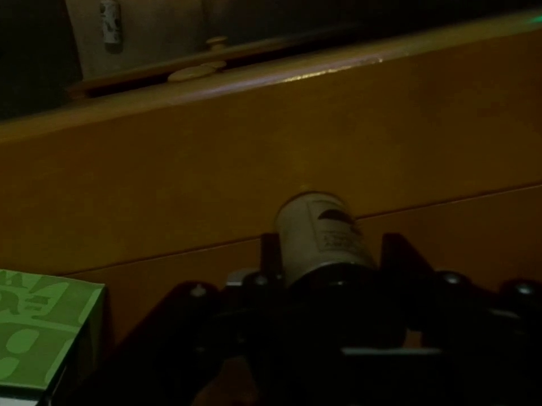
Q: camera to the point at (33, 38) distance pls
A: 1.024 meters.
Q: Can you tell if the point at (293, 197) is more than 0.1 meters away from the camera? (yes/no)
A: Yes.
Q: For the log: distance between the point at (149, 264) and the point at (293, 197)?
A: 0.094 meters.
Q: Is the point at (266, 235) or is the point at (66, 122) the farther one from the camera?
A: The point at (66, 122).
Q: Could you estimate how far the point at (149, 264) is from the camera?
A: 0.244 meters.
